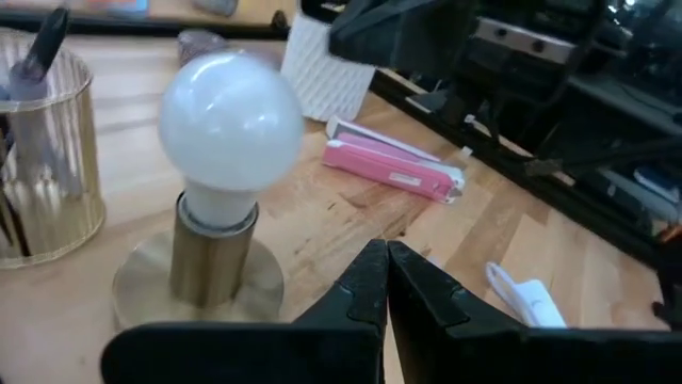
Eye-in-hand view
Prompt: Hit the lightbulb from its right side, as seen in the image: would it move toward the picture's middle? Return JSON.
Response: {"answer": "no"}

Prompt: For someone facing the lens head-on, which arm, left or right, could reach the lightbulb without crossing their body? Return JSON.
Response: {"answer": "right"}

